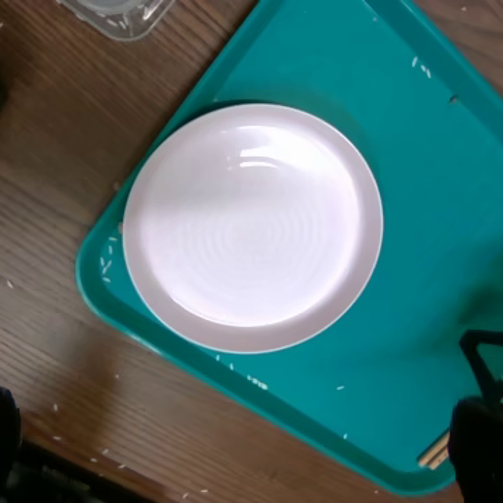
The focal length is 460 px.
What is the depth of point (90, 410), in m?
0.38
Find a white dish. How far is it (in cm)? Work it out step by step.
Position in the image: (254, 215)
Edges: (123, 229), (382, 229)
Size in pixels = 382 - 123 = 259 px
Physical size: about 19.1 cm
Depth = focal length * physical size / size in pixels = 460 * 19.1 / 259 = 33.9 cm
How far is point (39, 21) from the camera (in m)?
0.28
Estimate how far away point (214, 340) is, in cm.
35.8
